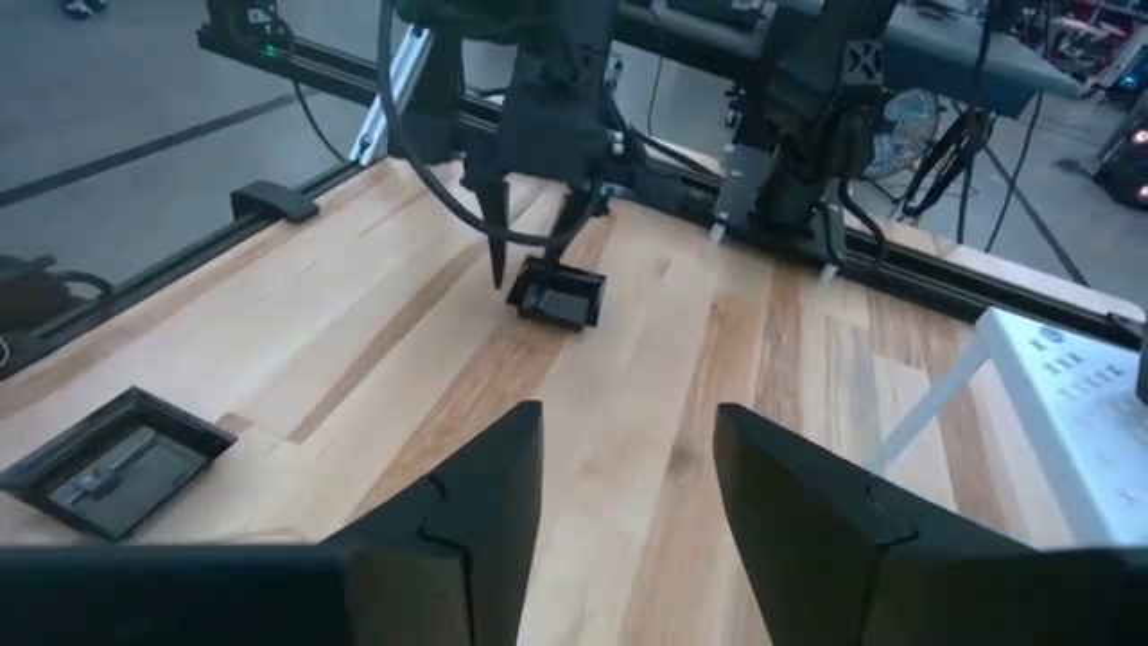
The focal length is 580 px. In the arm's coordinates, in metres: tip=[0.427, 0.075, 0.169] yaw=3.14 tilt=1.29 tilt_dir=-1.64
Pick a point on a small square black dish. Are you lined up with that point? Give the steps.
Small square black dish: pixel (101, 476)
Going straight down, the gripper lands: below the picture
Offset right in the picture ≈ -0.185 m
Offset up in the picture ≈ 0.085 m
Picture right, in the arm's axes = (cos(yaw), sin(yaw)) = (cos(3.14), sin(3.14)) = (-1.000, 0.002)
Picture up, in the arm's axes = (-sin(yaw), cos(yaw)) = (-0.002, -1.000)
Move = offset right × picture right + offset up × picture up = -0.185 × (-1.000, 0.002) + 0.085 × (-0.002, -1.000) = (0.185, -0.085) m
Goal = tip + move = (0.427, 0.075) + (0.185, -0.085) = (0.612, -0.010) m
Length of the move = √(0.185² + (-0.085)²) = 0.204 m
Lined up (within 0.02 m)? 0.204 ≥ 0.02, so no
